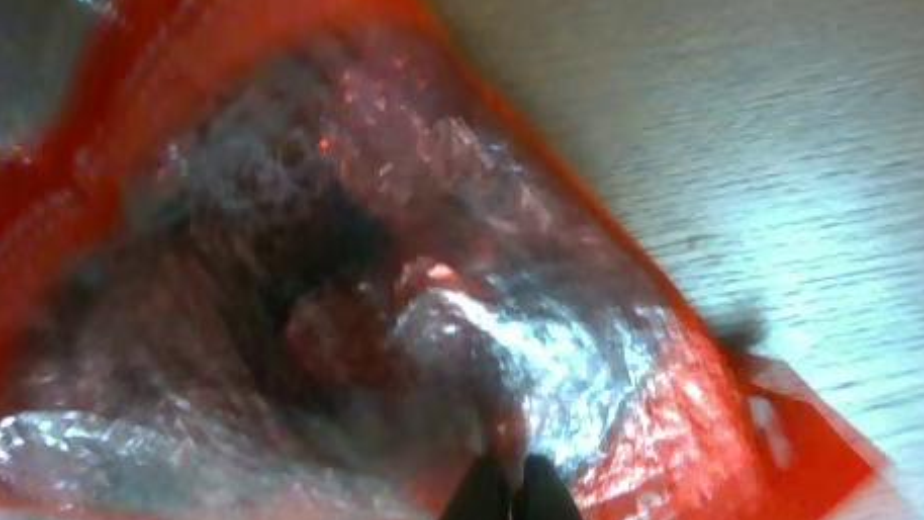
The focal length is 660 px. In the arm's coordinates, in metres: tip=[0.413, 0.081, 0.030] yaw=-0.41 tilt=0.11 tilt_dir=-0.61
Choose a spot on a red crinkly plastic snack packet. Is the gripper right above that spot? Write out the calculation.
Red crinkly plastic snack packet: pixel (286, 290)
Where the gripper would land: (492, 381)
Offset right in the image ≈ -0.035 m
Offset up in the image ≈ 0.016 m
Image right, in the arm's axes = (cos(yaw), sin(yaw)) = (cos(-0.41), sin(-0.41)) = (0.917, -0.399)
Image up, in the arm's axes = (-sin(yaw), cos(yaw)) = (0.399, 0.917)
Move = offset right × image right + offset up × image up = -0.035 × (0.917, -0.399) + 0.016 × (0.399, 0.917) = (-0.026, 0.029) m
Target = tip + move = (0.413, 0.081) + (-0.026, 0.029) = (0.387, 0.110) m
Length of the move = √((-0.026)² + 0.029²) = 0.039 m
Lined up (within 0.02 m)? 0.039 ≥ 0.02, so no
